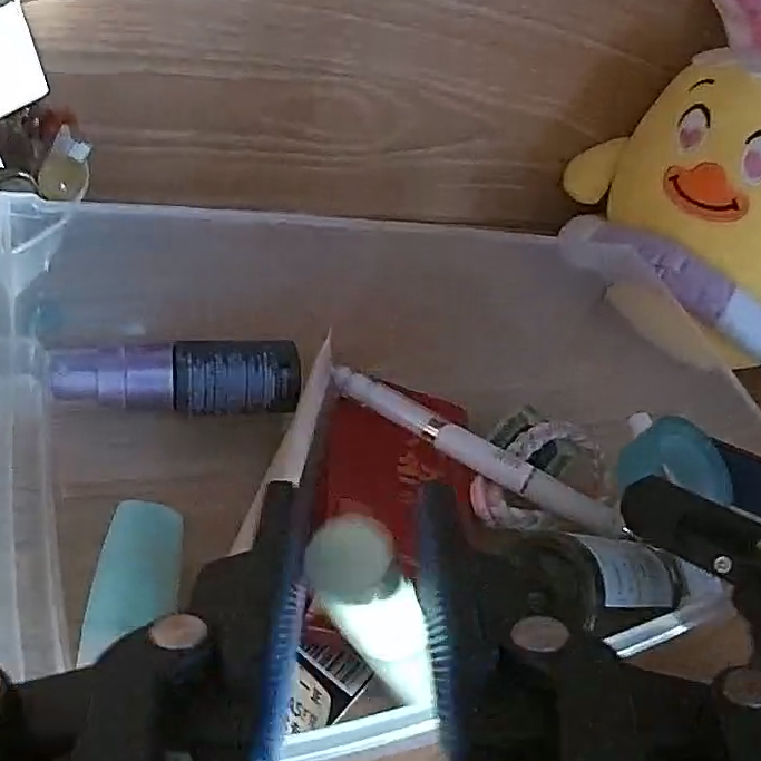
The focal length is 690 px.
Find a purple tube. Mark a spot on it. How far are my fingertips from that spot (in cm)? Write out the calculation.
Where the fingertips would meet: pixel (364, 512), depth ≈ 13.1 cm
Purple tube: pixel (197, 377), depth ≈ 22.4 cm
Forward = object depth - fingertip depth = 22.4 - 13.1 = 9.3 cm
Right of the fingertips ≈ -5.6 cm
Down from the fingertips ≈ -2.0 cm
Distance = sqrt(forward^2 + right^2 + down^2) = sqrt(9.3^2 + (-5.6)^2 + (-2.0)^2) = 11.0 cm
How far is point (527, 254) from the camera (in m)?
0.268
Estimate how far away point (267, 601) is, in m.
0.088
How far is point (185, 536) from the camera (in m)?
0.208
